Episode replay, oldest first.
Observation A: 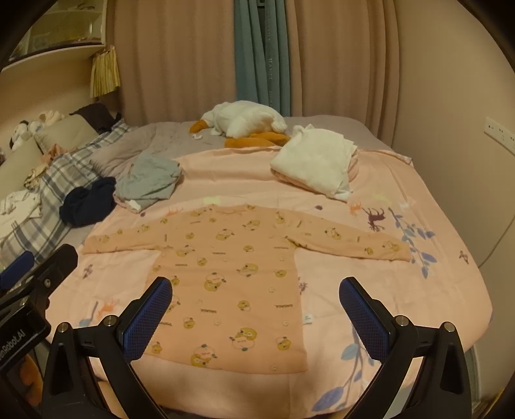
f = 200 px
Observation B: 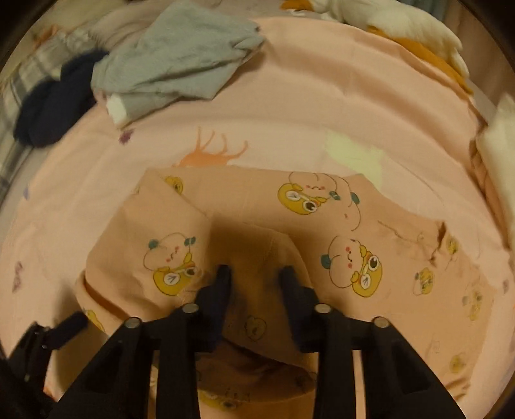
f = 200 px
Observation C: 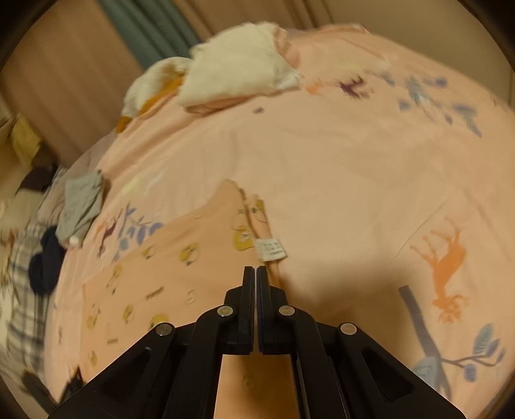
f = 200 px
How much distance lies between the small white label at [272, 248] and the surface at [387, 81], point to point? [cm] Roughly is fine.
37 cm
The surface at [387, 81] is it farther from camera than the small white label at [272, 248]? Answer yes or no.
yes
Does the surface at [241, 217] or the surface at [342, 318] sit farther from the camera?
the surface at [241, 217]
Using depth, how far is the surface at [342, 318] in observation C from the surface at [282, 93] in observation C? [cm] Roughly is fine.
39 cm
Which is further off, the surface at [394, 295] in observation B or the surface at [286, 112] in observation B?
the surface at [286, 112] in observation B
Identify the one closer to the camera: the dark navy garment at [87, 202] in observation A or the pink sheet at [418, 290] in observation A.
the pink sheet
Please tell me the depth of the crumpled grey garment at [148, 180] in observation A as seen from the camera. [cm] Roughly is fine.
69 cm
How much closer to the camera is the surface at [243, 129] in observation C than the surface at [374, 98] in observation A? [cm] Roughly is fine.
80 cm
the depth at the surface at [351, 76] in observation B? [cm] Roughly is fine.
21 cm
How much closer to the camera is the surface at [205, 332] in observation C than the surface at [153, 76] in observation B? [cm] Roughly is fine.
13 cm
